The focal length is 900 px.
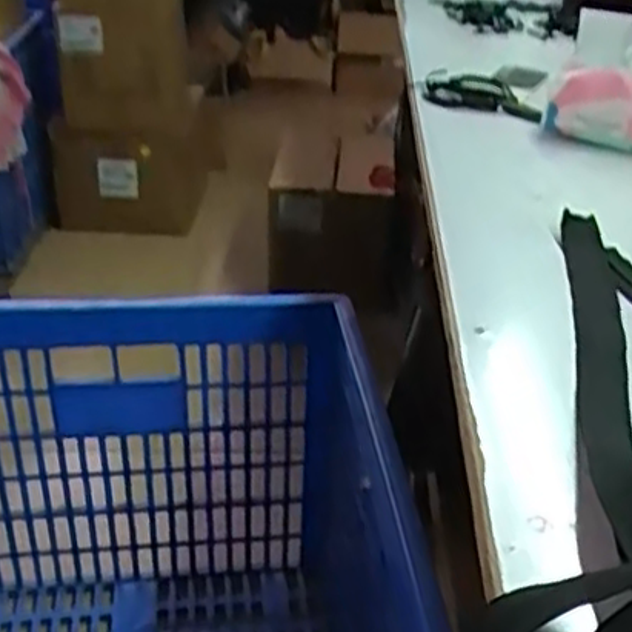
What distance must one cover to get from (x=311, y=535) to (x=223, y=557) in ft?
0.462

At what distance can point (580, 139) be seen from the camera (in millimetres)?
953

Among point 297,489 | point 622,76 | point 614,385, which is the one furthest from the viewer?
point 297,489

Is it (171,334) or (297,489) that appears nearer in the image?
(171,334)

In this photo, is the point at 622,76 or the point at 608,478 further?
the point at 622,76

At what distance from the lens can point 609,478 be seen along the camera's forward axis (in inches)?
18.21

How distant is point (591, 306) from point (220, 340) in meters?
0.678

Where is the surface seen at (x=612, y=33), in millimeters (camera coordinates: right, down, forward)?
(306, -292, 919)

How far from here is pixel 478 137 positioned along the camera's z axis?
1013 mm

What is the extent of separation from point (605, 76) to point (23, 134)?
1350mm

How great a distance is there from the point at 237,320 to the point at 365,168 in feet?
3.865

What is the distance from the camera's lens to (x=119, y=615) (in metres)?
1.360

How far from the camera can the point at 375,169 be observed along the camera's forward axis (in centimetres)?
229.6

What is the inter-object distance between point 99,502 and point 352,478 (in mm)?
376

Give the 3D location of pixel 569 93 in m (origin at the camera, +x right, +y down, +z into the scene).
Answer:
(0.266, -0.234, 0.935)

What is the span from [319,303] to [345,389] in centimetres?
15.1

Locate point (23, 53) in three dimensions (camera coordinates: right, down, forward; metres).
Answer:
(-0.586, -0.529, 1.898)

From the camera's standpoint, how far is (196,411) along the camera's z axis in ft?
4.222

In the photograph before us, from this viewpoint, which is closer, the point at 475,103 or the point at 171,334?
the point at 475,103

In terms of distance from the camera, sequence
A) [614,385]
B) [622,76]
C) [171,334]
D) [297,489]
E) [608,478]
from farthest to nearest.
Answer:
1. [297,489]
2. [171,334]
3. [622,76]
4. [614,385]
5. [608,478]

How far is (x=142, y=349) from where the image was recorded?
1.223 metres

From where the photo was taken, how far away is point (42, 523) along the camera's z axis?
135.5 cm

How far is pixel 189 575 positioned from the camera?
1.417 m
